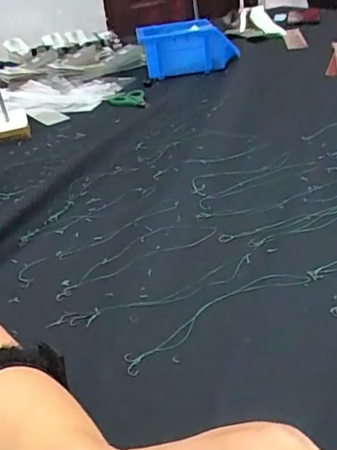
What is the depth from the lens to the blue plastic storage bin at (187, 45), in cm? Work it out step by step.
Edges: (145, 60), (237, 46)
Real size parallel to the image plane ≈ 17.5 cm
Size in the image = √((237 − 145)² + (60 − 46)²) = 93 px
Focal length ≈ 470 px
Depth = focal length × real size ÷ size in the image = 470 × 17.5 ÷ 93 = 88.4 cm
